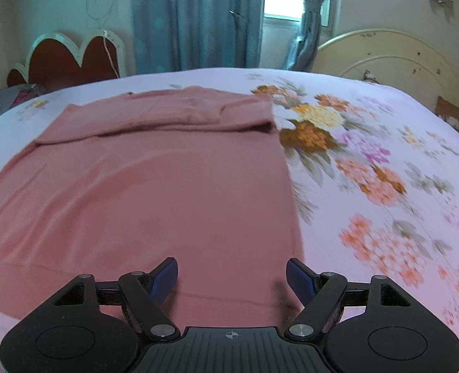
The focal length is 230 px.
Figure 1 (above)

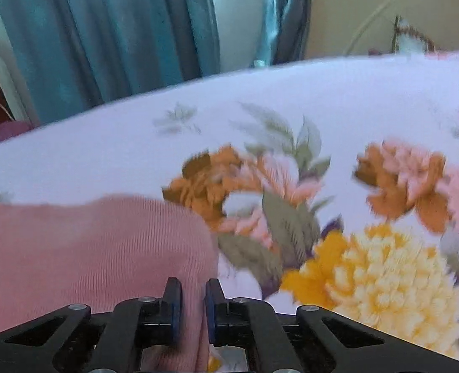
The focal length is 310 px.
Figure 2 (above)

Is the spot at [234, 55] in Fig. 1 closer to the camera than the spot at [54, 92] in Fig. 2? no
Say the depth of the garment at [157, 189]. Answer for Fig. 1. 26.5 cm
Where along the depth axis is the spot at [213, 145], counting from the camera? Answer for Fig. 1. 34.1 cm
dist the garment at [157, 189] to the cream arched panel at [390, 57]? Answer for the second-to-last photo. 183.3 cm
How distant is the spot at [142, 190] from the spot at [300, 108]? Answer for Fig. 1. 38.8 cm
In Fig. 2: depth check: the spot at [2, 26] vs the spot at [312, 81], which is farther the spot at [2, 26]
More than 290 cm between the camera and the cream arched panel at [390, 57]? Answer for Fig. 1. no
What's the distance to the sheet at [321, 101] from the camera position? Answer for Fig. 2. 34.2 cm
